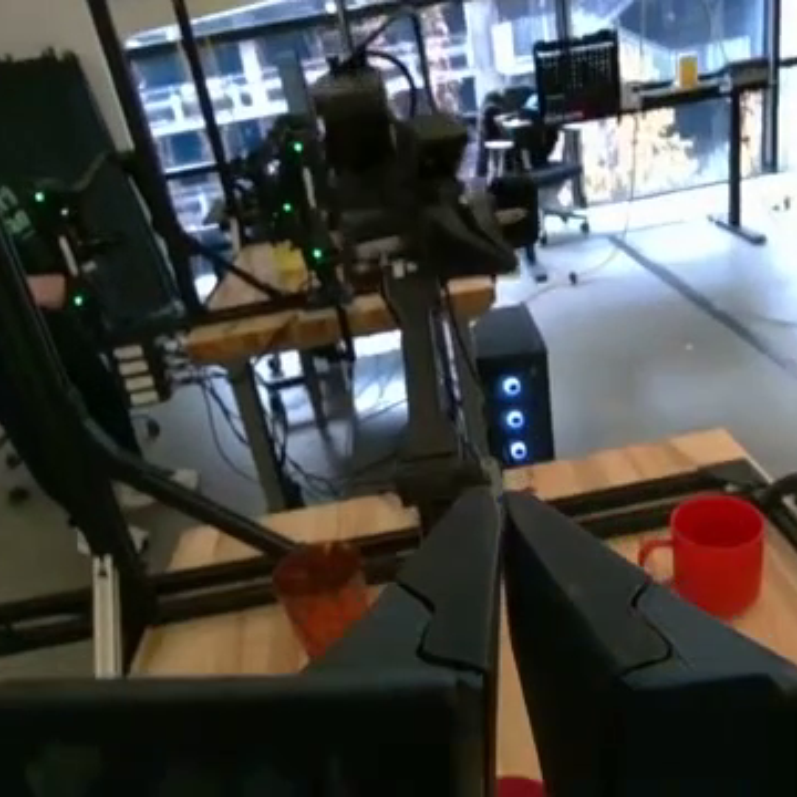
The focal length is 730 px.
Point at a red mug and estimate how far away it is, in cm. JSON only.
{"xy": [718, 521], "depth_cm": 72.3}
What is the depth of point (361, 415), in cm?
299.2
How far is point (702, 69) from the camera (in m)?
4.547
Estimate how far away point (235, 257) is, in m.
2.329
